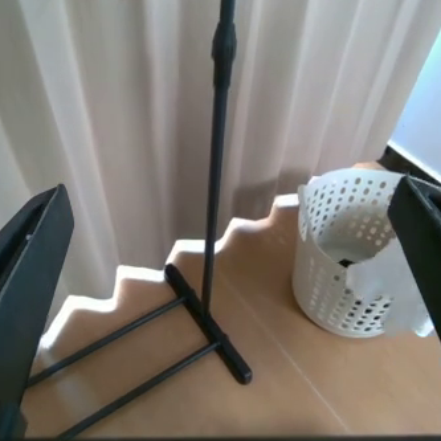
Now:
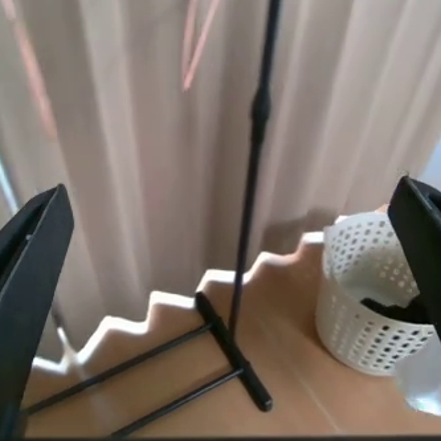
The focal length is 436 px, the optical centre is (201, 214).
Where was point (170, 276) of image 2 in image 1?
[136, 251]
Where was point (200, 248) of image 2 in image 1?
[167, 221]
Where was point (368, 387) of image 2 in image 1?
[350, 350]
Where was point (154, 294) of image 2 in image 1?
[120, 269]
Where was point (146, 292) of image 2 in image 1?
[111, 268]
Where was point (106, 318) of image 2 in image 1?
[70, 298]
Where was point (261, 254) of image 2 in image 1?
[233, 221]
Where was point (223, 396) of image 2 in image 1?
[200, 372]
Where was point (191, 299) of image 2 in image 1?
[161, 273]
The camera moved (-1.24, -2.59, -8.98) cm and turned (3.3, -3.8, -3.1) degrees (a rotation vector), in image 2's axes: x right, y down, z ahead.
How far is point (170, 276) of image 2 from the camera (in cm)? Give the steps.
In image 1: (136, 251)
Lens distortion: small
Without the rotation = (136, 251) rotated by (-3.3, 3.8, 3.1) degrees = (162, 273)
Shift in x = 162 − 170 = -8 px, too small to triangulate
Depth ≈ 131.7 cm
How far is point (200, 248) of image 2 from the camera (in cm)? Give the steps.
In image 1: (167, 221)
Lens distortion: small
Without the rotation = (167, 221) rotated by (-3.3, 3.8, 3.1) degrees = (195, 245)
Shift in x = 195 − 200 = -5 px, too small to triangulate
Depth ≈ 129.6 cm
